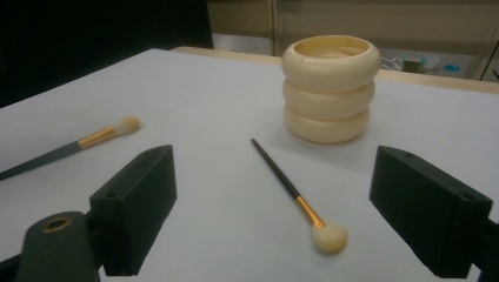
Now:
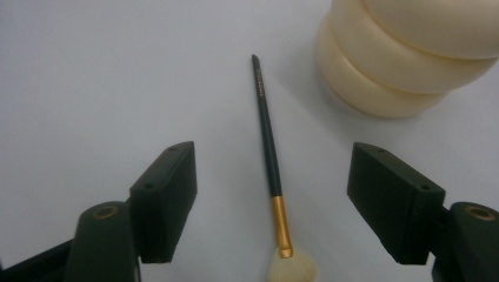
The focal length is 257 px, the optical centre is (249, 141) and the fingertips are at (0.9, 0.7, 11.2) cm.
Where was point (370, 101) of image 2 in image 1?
[330, 133]
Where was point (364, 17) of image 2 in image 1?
[300, 91]
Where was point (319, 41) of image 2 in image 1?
[286, 118]
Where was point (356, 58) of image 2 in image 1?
[309, 113]
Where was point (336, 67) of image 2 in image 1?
[301, 125]
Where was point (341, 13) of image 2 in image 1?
[290, 96]
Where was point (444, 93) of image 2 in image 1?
[367, 108]
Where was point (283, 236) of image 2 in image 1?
[312, 217]
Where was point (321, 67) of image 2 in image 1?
[293, 130]
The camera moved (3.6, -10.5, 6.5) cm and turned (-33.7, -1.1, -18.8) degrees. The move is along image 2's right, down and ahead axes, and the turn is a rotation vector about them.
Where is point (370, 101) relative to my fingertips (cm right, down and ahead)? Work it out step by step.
In image 1: (330, 133)
Lens distortion: small
Without the rotation = (330, 133) rotated by (33.7, 1.1, 18.8) degrees = (377, -2)
Parallax in y = -2 - 101 = -103 px
Pixels from centre = -2 - 141 = -143 px
Depth = (focal length * move down - pixels from centre * move ahead) / parallax = (257 * (-10.5) - (-143) * 6.5) / (-103) = (-2698.5 - (-929.5)) / (-103) = -1769 / (-103) = 17.2 cm
Right of the camera = (x - centre x) * depth / focal length = (370 - 249) * 17.2 / 257 = 8.1 cm
Down from the camera = (y - centre y) * depth / focal length = (101 - 141) * 17.2 / 257 = -2.7 cm
From the fingertips = (right, down, depth) - fingertips = (8.1, -2.7, 17.2) - (0.9, 0.7, 11.2) = (7.2, -3.4, 6.0) cm
Between the fingers? no
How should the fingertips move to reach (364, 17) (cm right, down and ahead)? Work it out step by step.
In image 1: (300, 91)
Lens distortion: small
Without the rotation = (300, 91) rotated by (33.7, 1.1, 18.8) degrees = (373, -78)
Parallax in y = -78 - 17 = -95 px
Pixels from centre = -78 - 141 = -219 px
Depth = (focal length * move down - pixels from centre * move ahead) / parallax = (257 * (-10.5) - (-219) * 6.5) / (-95) = (-2698.5 - (-1423.5)) / (-95) = -1275 / (-95) = 13.4 cm
Right of the camera = (x - centre x) * depth / focal length = (364 - 249) * 13.4 / 257 = 6.0 cm
Down from the camera = (y - centre y) * depth / focal length = (17 - 141) * 13.4 / 257 = -6.5 cm
From the fingertips = (right, down, depth) - fingertips = (6.0, -6.5, 13.4) - (0.9, 0.7, 11.2) = (5.1, -7.2, 2.2) cm
Between the fingers? no
